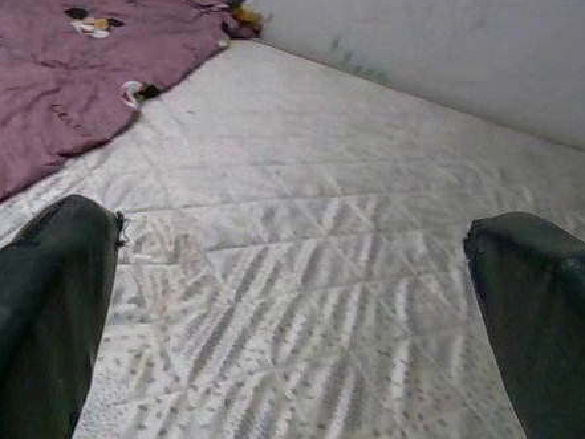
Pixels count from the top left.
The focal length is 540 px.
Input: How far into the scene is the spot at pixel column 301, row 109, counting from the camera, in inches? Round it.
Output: 44in
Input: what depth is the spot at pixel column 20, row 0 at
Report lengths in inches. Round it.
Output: 44in
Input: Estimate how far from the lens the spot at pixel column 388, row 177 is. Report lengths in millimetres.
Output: 975mm
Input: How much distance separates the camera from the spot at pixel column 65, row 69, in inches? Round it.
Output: 37in
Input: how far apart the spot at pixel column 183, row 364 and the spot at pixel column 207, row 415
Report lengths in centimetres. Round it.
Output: 6cm
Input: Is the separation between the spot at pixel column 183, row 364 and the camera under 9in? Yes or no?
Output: no
